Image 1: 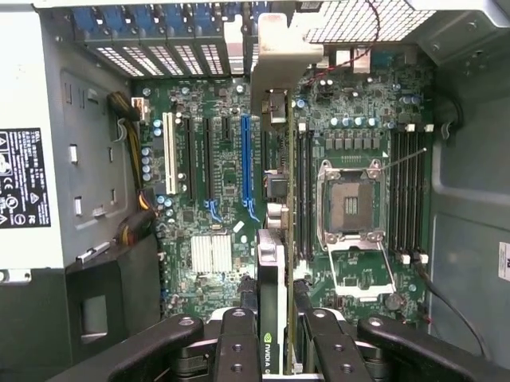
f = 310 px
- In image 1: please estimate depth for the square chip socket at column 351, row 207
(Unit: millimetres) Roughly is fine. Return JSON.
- {"estimate_mm": 353}
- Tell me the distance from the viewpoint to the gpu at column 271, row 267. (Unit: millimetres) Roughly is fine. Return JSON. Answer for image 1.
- {"estimate_mm": 130}
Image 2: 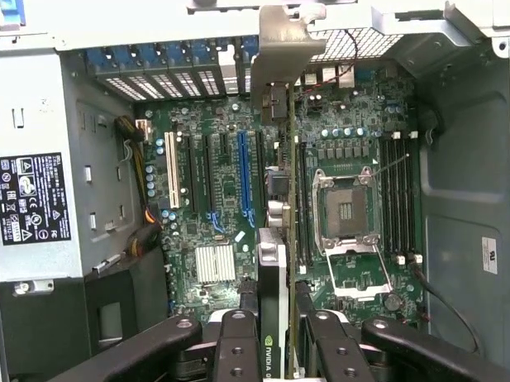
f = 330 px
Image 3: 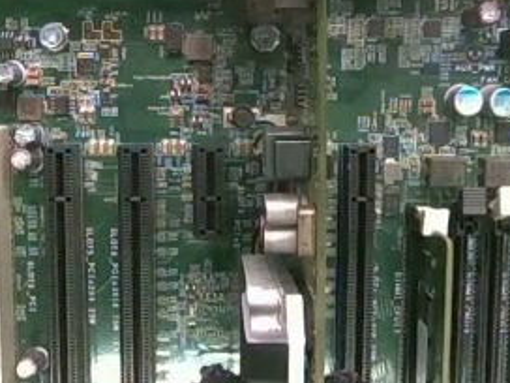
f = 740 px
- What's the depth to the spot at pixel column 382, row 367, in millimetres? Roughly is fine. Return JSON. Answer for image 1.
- {"estimate_mm": 93}
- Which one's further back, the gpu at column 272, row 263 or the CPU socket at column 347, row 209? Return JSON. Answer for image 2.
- {"estimate": "CPU socket"}
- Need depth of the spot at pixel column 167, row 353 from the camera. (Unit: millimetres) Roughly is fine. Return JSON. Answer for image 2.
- {"estimate_mm": 89}
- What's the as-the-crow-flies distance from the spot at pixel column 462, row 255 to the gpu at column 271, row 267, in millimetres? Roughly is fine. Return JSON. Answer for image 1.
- {"estimate_mm": 267}
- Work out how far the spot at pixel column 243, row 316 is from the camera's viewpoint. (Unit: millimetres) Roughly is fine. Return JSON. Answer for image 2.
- {"estimate_mm": 108}
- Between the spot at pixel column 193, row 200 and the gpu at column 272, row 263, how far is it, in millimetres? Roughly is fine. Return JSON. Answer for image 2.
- {"estimate_mm": 261}
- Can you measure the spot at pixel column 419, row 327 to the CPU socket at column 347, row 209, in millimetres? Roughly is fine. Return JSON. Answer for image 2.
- {"estimate_mm": 173}
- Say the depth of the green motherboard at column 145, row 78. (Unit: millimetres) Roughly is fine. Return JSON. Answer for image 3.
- {"estimate_mm": 204}
